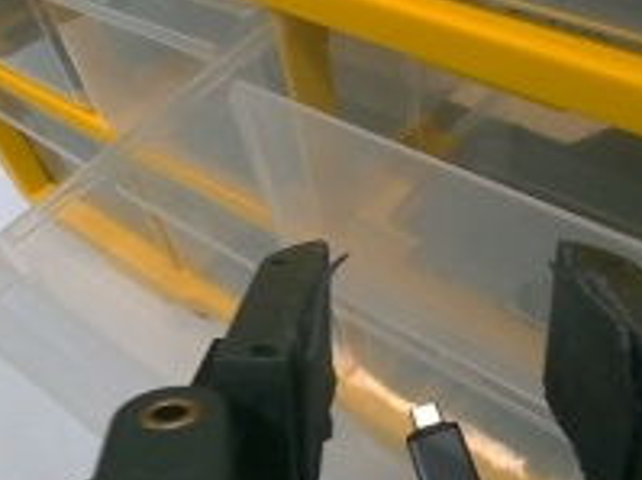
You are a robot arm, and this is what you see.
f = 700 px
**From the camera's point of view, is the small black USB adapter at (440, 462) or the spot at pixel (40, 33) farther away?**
the spot at pixel (40, 33)

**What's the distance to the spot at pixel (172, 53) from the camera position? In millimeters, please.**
220 millimeters

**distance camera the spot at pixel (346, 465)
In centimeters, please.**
30.5 centimeters

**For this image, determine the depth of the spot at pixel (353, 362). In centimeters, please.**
29.8 centimeters

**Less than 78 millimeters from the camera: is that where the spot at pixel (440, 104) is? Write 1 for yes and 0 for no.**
0

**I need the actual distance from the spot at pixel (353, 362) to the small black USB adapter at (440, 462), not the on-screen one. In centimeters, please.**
13.0 centimeters

